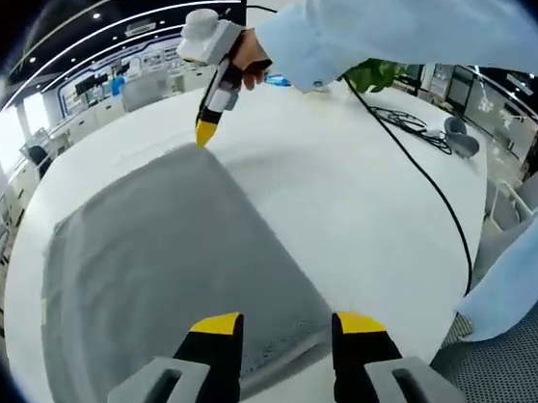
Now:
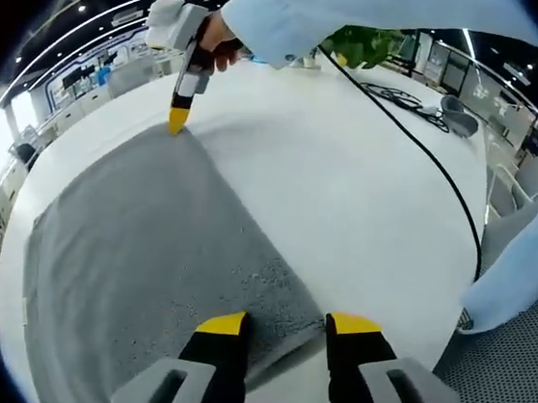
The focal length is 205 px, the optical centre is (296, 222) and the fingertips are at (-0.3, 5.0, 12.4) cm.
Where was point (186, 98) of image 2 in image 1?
[216, 114]
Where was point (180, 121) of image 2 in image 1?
[207, 136]
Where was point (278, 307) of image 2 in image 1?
[291, 312]
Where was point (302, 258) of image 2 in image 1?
[317, 271]
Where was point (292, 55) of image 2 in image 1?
[320, 82]
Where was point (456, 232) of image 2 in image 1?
[450, 250]
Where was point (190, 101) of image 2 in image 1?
[219, 117]
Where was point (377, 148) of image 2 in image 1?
[383, 175]
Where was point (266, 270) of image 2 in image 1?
[283, 279]
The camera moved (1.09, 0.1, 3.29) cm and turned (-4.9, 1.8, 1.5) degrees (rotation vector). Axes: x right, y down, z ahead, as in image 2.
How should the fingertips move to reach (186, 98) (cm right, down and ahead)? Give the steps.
In image 1: (216, 114)
Lens distortion: too large to triangulate
Depth by eye ~ 20.0 cm
Right of the camera ~ -14.1 cm
Down from the camera ~ -15.8 cm
Offset = (right, down, depth) - fingertips = (-14.1, -15.8, 20.0) - (-0.3, 5.0, 12.4) = (-13.8, -20.8, 7.6) cm
If I closed now, would that point be between the fingertips? no
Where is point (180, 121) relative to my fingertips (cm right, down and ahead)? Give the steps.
In image 1: (207, 136)
Lens distortion: too large to triangulate
Depth by eye ~ 22.3 cm
Right of the camera ~ -15.8 cm
Down from the camera ~ -13.7 cm
Offset = (right, down, depth) - fingertips = (-15.8, -13.7, 22.3) - (-0.3, 5.0, 12.4) = (-15.5, -18.7, 9.9) cm
If I closed now, would that point be between the fingertips? no
